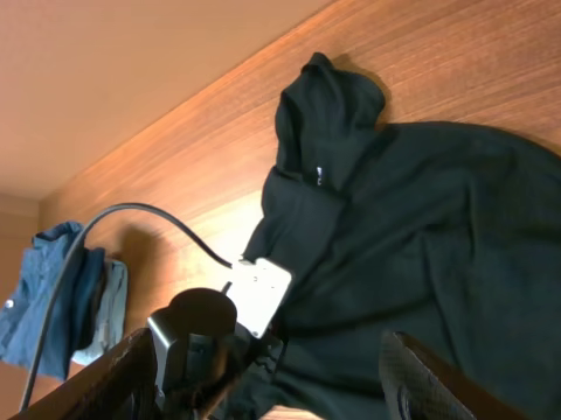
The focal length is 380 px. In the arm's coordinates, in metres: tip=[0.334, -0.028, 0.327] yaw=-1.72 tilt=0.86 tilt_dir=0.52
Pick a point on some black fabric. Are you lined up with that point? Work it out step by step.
Black fabric: pixel (452, 239)
Spot straight below the gripper: (482, 304)
Offset right in the picture ≈ -0.022 m
Offset up in the picture ≈ 0.064 m
Picture right, in the arm's axes = (cos(yaw), sin(yaw)) = (cos(-1.72), sin(-1.72)) = (-0.149, -0.989)
Picture up, in the arm's axes = (-sin(yaw), cos(yaw)) = (0.989, -0.149)
Move = offset right * picture right + offset up * picture up = -0.022 * (-0.149, -0.989) + 0.064 * (0.989, -0.149) = (0.067, 0.012) m
Target = tip + move = (0.334, -0.028) + (0.067, 0.012) = (0.401, -0.016) m
Length of the move = sqrt(0.067^2 + 0.012^2) = 0.068 m
Lined up (within 0.02 m)? 0.068 >= 0.02, so no
